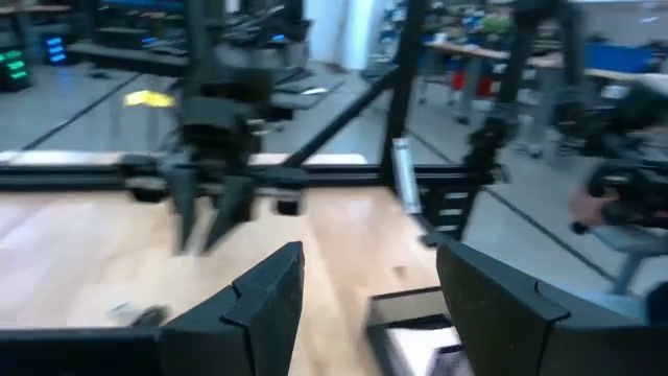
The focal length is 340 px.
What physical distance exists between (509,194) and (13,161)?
306.9 centimetres

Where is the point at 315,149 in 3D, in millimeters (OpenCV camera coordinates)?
(-39, -77, 630)

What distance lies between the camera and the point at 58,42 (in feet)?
15.562

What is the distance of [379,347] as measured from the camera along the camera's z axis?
1.103 feet

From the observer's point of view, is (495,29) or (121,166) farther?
(495,29)

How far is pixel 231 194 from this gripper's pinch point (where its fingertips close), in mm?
235

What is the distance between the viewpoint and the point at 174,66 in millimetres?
1015

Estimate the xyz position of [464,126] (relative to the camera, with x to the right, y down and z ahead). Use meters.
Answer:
(1.697, -0.853, 4.461)

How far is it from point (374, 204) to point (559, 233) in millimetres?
2306

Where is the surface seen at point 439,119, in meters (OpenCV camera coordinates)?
(1.427, -0.993, 4.669)

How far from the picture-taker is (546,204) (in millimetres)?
2776

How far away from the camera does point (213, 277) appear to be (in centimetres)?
41.3

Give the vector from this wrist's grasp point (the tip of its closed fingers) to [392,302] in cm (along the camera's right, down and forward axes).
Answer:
(4.8, 9.5, 23.8)

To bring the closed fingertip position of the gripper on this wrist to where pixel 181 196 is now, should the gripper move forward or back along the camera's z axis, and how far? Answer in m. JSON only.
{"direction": "forward", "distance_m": 0.201}

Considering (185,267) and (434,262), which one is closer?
(185,267)

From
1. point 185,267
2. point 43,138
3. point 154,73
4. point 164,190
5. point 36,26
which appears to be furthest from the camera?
point 36,26

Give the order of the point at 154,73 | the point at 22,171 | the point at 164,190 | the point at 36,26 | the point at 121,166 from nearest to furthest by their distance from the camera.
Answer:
the point at 121,166, the point at 164,190, the point at 22,171, the point at 154,73, the point at 36,26

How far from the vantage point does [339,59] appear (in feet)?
17.603

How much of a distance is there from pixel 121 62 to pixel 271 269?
124.6 centimetres

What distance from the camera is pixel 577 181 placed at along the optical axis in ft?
10.979

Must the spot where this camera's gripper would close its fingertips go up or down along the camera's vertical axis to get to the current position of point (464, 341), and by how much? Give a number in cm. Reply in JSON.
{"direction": "down", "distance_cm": 2.0}

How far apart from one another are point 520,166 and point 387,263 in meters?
3.615

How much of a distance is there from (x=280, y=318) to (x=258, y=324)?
0.014 m

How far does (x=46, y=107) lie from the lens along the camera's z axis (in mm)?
3549

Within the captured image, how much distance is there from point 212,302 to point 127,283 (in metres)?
0.397

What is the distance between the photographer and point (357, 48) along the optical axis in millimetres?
5344

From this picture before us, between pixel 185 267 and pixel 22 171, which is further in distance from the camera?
pixel 22 171
